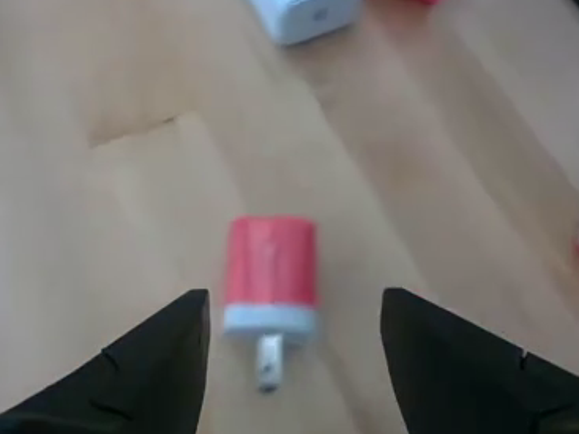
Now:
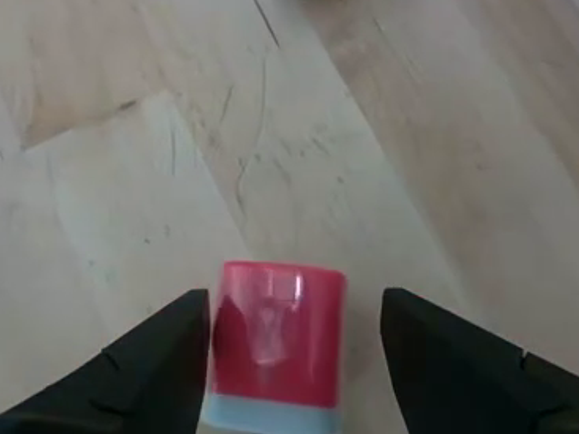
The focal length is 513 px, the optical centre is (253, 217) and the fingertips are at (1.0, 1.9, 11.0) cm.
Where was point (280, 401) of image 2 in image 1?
[278, 304]
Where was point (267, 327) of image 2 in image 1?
[267, 256]
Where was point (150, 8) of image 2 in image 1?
[185, 54]
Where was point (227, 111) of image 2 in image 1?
[240, 129]
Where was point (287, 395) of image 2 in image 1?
[283, 298]
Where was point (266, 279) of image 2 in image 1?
[265, 227]
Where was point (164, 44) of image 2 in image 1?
[195, 80]
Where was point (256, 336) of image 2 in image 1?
[260, 263]
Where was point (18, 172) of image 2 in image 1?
[85, 164]
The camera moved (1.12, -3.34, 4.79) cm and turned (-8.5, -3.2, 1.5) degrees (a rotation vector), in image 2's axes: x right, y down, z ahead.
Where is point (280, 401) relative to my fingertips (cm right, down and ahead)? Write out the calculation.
In image 1: (278, 304)
Lens distortion: small
Corrected for the turn = (278, 304) rotated by (8.5, 3.2, -1.5) degrees = (308, 226)
Parallax in y = 226 - 401 = -175 px
Pixels from centre = 226 - 217 = 9 px
Depth = (focal length × move down - pixels from centre × move ahead) / parallax = (513 × (-3.34) - 9 × 4.79) / (-175) = (-1713.42 - 43.11) / (-175) = -1756.53 / (-175) = 10.0 cm
Right of the camera = (x - centre x) × depth / focal length = (280 - 253) × 10.0 / 513 = 0.5 cm
Down from the camera = (y - centre y) × depth / focal length = (401 - 217) × 10.0 / 513 = 3.6 cm
From the fingertips = (right, down, depth) - fingertips = (0.5, 3.6, 10.0) - (1.0, 1.9, 11.0) = (-0.5, 1.7, -1.0) cm
Between the fingers? maybe
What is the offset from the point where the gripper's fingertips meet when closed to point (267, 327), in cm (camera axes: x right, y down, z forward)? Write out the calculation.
In image 1: (267, 256)
Lens distortion: small
Corrected for the turn = (267, 256) rotated by (8.5, 3.2, -1.5) degrees = (296, 179)
Parallax in y = 179 - 327 = -148 px
Pixels from centre = 179 - 217 = -38 px
Depth = (focal length × move down - pixels from centre × move ahead) / parallax = (513 × (-3.34) - (-38) × 4.79) / (-148) = (-1713.42 - (-182.02)) / (-148) = -1531.4 / (-148) = 10.3 cm
Right of the camera = (x - centre x) × depth / focal length = (267 - 253) × 10.3 / 513 = 0.3 cm
Down from the camera = (y - centre y) × depth / focal length = (327 - 217) × 10.3 / 513 = 2.2 cm
From the fingertips = (right, down, depth) - fingertips = (0.3, 2.2, 10.3) - (1.0, 1.9, 11.0) = (-0.7, 0.3, -0.7) cm
Between the fingers? yes
